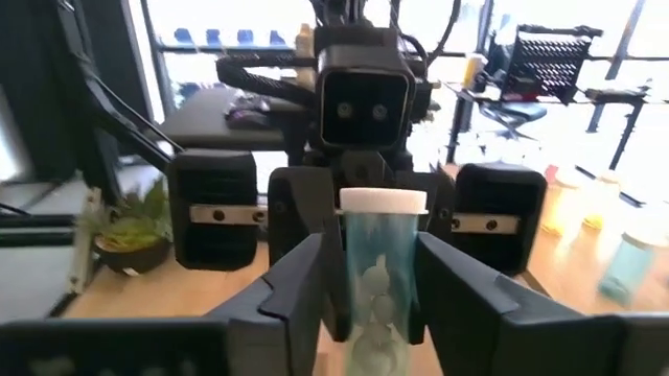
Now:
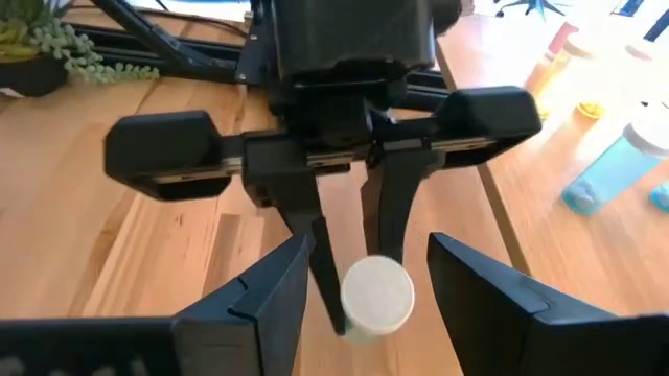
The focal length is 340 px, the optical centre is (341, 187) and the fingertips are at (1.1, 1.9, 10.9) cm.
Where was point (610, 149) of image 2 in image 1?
[620, 251]
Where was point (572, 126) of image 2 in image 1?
[584, 237]
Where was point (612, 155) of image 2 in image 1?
[623, 254]
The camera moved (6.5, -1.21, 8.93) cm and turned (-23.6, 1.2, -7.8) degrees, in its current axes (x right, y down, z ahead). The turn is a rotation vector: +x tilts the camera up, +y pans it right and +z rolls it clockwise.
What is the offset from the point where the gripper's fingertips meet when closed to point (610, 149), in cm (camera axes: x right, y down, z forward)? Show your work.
In image 1: (620, 251)
Lens distortion: small
With the camera's turn undone = (620, 251) rotated by (23.6, -1.2, 7.8) degrees = (603, 146)
Disparity in x = 603 - 610 = -7 px, too small to triangulate
Depth ≈ 19.6 cm
Right of the camera ≈ 15.7 cm
Down from the camera ≈ -2.2 cm
From the fingertips = (right, down, depth) - fingertips = (15.7, -2.2, 19.6) - (1.1, 1.9, 10.9) = (14.6, -4.1, 8.7) cm
Between the fingers? no
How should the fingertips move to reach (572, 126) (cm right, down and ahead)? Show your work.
In image 1: (584, 237)
Lens distortion: small
With the camera's turn undone = (584, 237) rotated by (23.6, -1.2, 7.8) degrees = (575, 128)
Disparity in x = 575 - 572 = 3 px, too small to triangulate
Depth ≈ 28.0 cm
Right of the camera ≈ 19.2 cm
Down from the camera ≈ -5.1 cm
From the fingertips = (right, down, depth) - fingertips = (19.2, -5.1, 28.0) - (1.1, 1.9, 10.9) = (18.1, -7.0, 17.1) cm
Between the fingers? no
